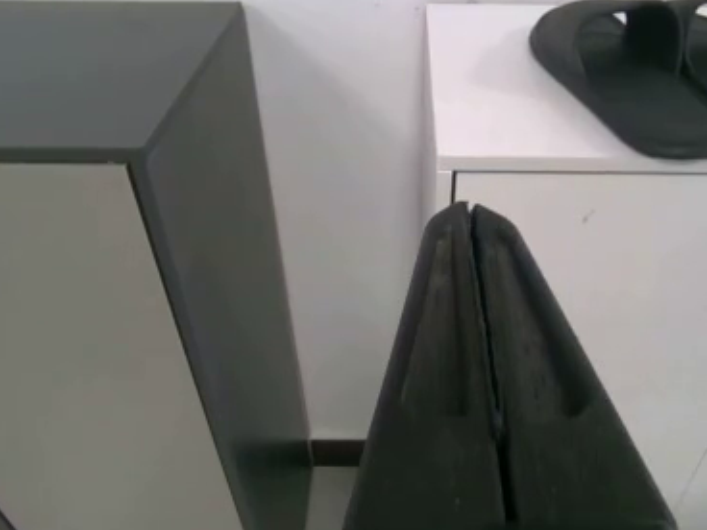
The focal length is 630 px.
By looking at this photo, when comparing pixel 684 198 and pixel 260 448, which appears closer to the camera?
pixel 684 198

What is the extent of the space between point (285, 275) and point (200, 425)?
0.832ft

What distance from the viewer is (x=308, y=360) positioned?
34.18 inches

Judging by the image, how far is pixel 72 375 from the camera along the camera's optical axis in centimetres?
50.3

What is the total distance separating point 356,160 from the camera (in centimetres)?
64.3

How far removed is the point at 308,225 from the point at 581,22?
38.1 centimetres

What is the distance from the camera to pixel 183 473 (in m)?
0.59

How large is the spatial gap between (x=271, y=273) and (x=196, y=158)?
0.25 m

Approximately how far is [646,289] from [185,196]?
12.33 inches

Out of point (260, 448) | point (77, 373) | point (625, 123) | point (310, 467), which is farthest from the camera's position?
point (310, 467)

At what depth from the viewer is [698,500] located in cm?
57.5

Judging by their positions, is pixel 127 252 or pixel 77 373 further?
pixel 77 373

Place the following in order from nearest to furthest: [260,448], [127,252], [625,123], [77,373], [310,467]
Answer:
1. [625,123]
2. [127,252]
3. [77,373]
4. [260,448]
5. [310,467]

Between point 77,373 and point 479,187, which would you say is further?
point 77,373

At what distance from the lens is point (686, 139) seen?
1.062 ft

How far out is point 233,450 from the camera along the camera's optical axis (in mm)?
570

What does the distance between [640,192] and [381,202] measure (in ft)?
1.17

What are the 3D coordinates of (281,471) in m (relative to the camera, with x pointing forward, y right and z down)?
(0.773, -0.084, 0.249)

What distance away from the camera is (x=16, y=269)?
1.414 ft

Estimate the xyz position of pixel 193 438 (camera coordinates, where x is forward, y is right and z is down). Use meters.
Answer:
(0.551, -0.134, 0.147)

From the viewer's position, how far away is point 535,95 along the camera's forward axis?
1.300 ft

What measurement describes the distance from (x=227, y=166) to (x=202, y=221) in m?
0.07

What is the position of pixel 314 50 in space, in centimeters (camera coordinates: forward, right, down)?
(56.8, -3.4, -19.3)
